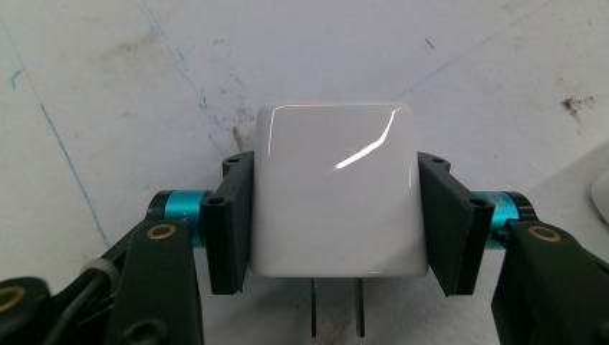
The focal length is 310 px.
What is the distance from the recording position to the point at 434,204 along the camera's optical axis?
0.074 metres

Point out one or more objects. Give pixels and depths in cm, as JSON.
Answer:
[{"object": "glossy white plug adapter", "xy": [333, 197], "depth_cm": 7.6}]

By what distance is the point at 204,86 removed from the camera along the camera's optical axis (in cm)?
12.4

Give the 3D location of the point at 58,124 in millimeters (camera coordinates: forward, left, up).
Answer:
(121, 96, 19)

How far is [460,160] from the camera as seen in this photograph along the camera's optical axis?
11.4cm

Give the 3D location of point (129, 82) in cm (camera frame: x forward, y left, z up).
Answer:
(12.5, 7.1, 3.6)

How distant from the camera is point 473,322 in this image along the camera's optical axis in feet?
0.324

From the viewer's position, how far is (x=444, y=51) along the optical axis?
12.7 cm

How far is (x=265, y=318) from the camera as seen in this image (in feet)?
0.328

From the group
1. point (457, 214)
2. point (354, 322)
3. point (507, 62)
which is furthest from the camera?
point (507, 62)

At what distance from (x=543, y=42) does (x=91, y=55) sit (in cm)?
18.8

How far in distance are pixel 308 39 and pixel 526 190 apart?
101 mm

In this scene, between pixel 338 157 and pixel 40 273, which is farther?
pixel 40 273

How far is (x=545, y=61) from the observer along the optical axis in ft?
0.410

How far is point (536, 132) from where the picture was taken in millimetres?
116

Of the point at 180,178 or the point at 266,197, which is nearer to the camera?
the point at 266,197

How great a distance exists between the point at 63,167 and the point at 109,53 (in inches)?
1.98

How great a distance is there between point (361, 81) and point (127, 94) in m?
0.093
